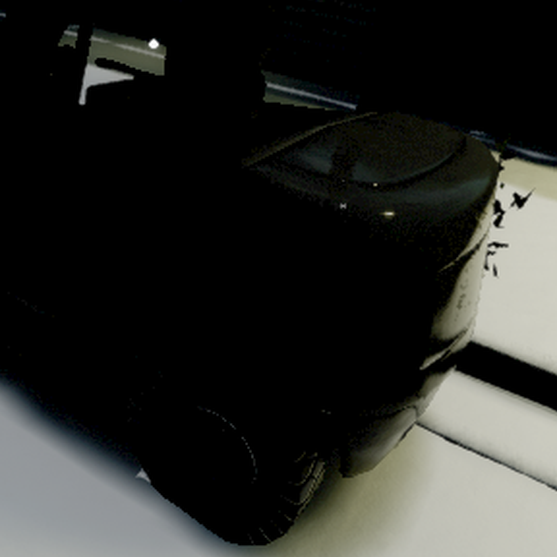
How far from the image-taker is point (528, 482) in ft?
7.97

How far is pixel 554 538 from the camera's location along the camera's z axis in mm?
2209

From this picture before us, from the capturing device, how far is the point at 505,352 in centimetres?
274

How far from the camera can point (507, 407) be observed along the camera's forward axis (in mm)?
2700

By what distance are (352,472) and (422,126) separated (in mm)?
1075

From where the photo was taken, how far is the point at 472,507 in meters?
2.26

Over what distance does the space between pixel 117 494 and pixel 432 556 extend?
1.02 metres

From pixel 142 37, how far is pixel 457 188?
7.09 metres

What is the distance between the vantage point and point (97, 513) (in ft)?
6.08

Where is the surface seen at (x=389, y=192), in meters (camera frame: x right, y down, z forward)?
(0.24, -0.19, 1.48)

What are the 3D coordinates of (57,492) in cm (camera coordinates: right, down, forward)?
(-71, 69, 187)

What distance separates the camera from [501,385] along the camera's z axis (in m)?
2.81

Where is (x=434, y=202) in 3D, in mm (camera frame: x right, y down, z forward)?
(343, -172, 1501)

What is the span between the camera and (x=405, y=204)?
1.45m

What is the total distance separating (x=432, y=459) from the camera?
2.43 m
